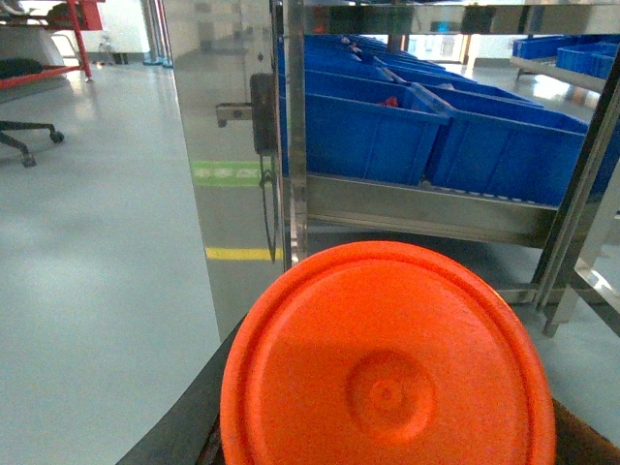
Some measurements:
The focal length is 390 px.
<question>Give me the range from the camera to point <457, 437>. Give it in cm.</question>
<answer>About 6.1 cm</answer>
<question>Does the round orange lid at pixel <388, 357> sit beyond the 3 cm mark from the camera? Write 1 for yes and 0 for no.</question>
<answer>1</answer>
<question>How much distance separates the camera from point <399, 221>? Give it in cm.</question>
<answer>About 86.4 cm</answer>
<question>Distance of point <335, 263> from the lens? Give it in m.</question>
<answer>About 0.066 m</answer>
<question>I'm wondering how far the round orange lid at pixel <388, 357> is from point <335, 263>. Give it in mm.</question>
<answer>About 18 mm</answer>
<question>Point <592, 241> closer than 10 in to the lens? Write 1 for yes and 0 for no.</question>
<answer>0</answer>
